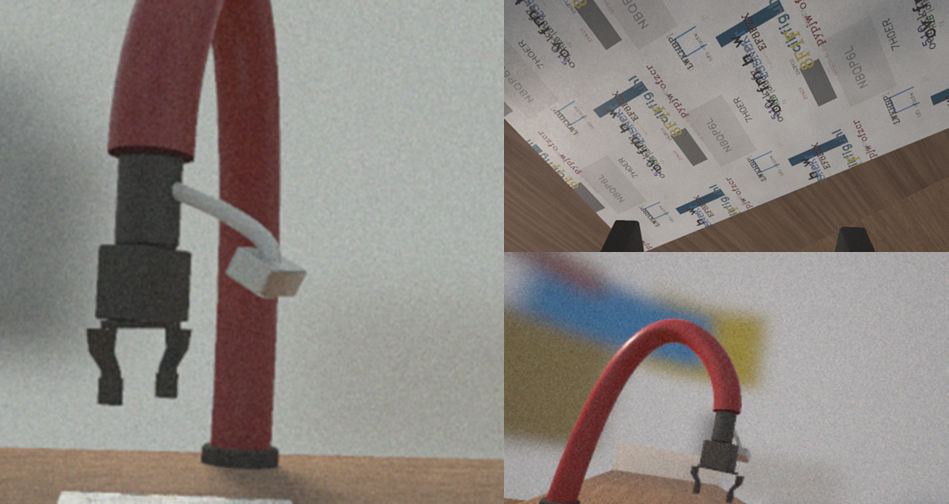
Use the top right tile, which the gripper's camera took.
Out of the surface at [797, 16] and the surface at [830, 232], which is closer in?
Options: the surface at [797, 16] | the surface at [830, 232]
the surface at [797, 16]

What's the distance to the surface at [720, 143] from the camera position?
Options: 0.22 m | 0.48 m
0.22 m

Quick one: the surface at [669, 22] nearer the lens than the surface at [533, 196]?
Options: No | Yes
Yes

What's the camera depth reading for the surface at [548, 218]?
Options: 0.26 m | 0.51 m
0.26 m

